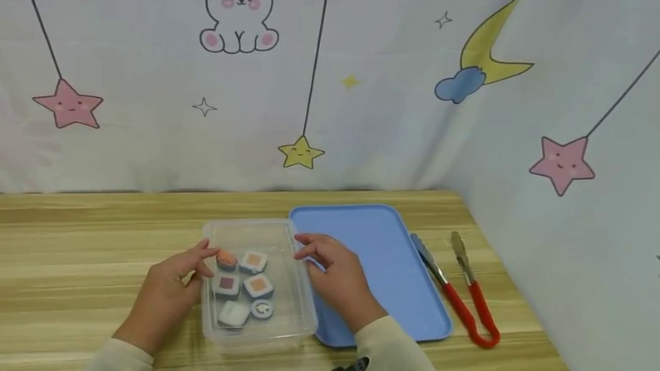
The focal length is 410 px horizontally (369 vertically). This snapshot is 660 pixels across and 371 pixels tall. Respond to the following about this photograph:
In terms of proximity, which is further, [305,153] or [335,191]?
[335,191]

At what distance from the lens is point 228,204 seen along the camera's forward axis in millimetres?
802

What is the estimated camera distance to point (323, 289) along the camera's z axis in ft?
1.797

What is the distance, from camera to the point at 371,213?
2.602 feet

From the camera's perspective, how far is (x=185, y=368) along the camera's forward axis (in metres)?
0.523

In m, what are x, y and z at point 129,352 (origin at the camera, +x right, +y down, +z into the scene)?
(-0.225, 0.209, 0.425)

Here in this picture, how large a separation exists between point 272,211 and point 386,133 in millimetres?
276

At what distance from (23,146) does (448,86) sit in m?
0.731

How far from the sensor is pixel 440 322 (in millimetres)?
652

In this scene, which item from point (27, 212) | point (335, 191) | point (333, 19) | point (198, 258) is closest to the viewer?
point (198, 258)

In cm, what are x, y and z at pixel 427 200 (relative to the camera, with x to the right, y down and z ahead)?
(20.4, 3.6, 91.2)

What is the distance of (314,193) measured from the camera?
869 mm

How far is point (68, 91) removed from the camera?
0.590m

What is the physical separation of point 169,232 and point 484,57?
635 millimetres

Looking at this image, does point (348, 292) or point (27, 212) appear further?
point (27, 212)

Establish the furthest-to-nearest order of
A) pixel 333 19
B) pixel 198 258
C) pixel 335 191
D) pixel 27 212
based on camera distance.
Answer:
pixel 335 191
pixel 27 212
pixel 333 19
pixel 198 258

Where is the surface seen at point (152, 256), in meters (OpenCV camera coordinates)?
(-0.299, 0.134, 0.649)

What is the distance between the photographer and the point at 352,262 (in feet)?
1.846

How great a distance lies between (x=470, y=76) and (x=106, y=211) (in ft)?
2.284

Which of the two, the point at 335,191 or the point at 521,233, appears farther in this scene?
the point at 335,191

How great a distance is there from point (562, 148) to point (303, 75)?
0.415 meters

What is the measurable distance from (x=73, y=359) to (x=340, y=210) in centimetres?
51.0

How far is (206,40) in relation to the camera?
574mm
